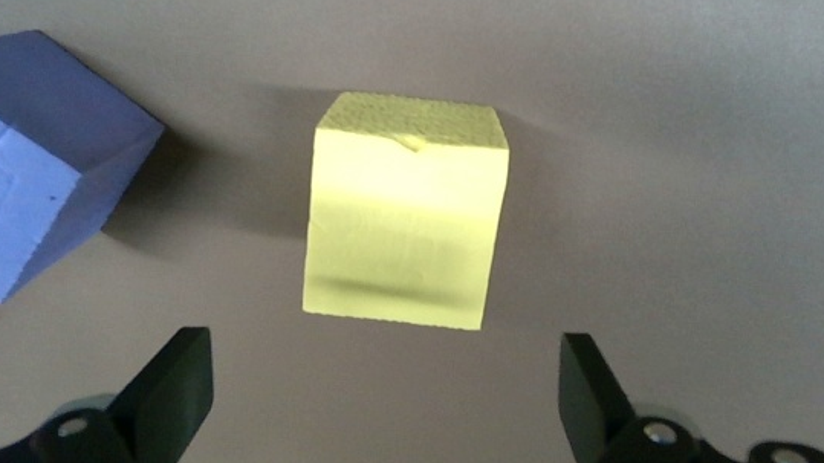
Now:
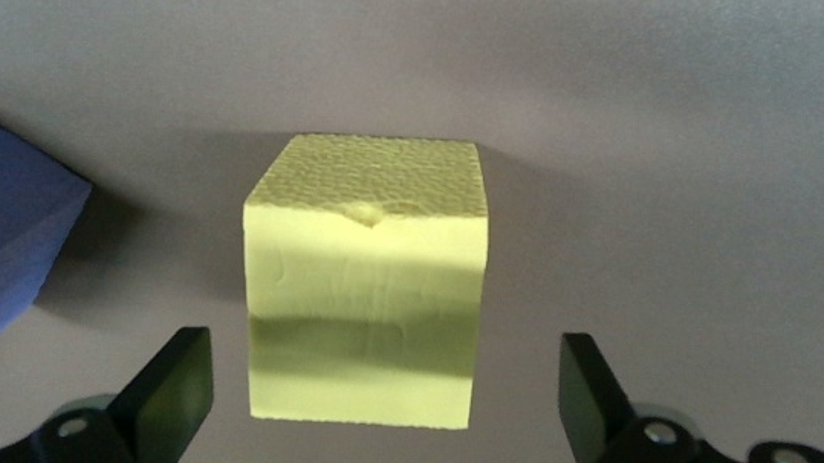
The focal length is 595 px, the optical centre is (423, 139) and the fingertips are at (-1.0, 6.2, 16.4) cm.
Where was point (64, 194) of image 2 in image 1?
[146, 129]
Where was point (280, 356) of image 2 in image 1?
[332, 259]
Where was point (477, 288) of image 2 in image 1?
[496, 210]
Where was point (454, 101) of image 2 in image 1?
[478, 73]
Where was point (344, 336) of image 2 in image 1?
[386, 245]
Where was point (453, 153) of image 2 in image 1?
[475, 111]
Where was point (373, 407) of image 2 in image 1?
[404, 306]
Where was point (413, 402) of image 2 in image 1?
[437, 304]
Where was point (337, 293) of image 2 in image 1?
[383, 205]
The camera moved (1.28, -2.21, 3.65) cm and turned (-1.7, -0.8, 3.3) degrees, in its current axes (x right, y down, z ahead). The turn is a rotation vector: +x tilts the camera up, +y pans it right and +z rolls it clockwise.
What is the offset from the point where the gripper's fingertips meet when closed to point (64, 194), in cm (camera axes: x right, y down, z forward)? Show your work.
Match in image 1: (146, 129)
Lens distortion: small
With the camera's turn undone = (146, 129) rotated by (1.7, 0.8, -3.3) degrees = (155, 127)
Parallax in x = 155 - 64 = 91 px
Pixels from centre = 155 - 423 = -268 px
Depth = (focal length · move right - pixels from centre · move ahead) / parallax = (595 · 1.28 - (-268) · 3.65) / 91 = (761.6 - (-978.2)) / 91 = 1739.8 / 91 = 19.1 cm
Right of the camera ≈ -11.7 cm
Down from the camera ≈ 1.8 cm
Offset = (right, down, depth) - fingertips = (-11.7, 1.8, 19.1) - (-1.0, 6.2, 16.4) = (-10.7, -4.4, 2.7) cm
Between the fingers? no
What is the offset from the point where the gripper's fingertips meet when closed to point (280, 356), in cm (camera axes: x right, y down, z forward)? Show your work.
Match in image 1: (332, 259)
Lens distortion: small
With the camera's turn undone = (332, 259) rotated by (1.7, 0.8, -3.3) degrees = (347, 245)
Parallax in y = 245 - 356 = -111 px
Pixels from centre = 245 - 139 = 106 px
Depth = (focal length · move down - pixels from centre · move ahead) / parallax = (595 · (-2.21) - 106 · 3.65) / (-111) = (-1314.95 - 386.9) / (-111) = -1701.85 / (-111) = 15.3 cm
Right of the camera = (x - centre x) · depth / focal length = (280 - 423) · 15.3 / 595 = -3.7 cm
Down from the camera = (y - centre y) · depth / focal length = (356 - 139) · 15.3 / 595 = 5.6 cm
Offset = (right, down, depth) - fingertips = (-3.7, 5.6, 15.3) - (-1.0, 6.2, 16.4) = (-2.7, -0.6, -1.1) cm
Between the fingers? maybe
